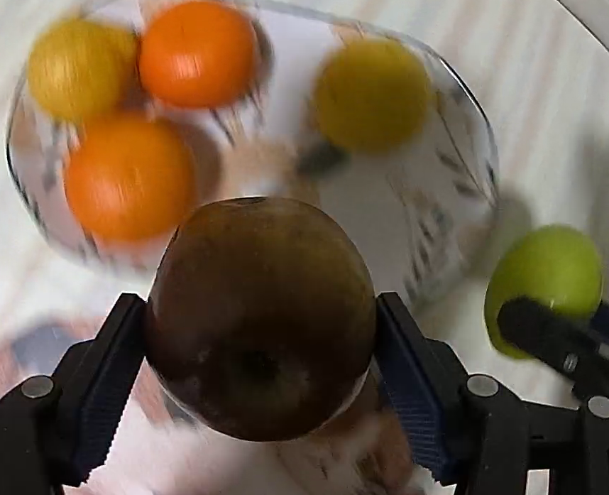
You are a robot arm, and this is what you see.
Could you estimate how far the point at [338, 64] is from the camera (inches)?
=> 7.7 inches
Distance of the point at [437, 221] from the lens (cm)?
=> 25.1 centimetres
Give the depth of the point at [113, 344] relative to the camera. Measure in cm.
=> 8.7 centimetres
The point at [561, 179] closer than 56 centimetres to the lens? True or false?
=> true
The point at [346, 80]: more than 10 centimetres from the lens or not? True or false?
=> true
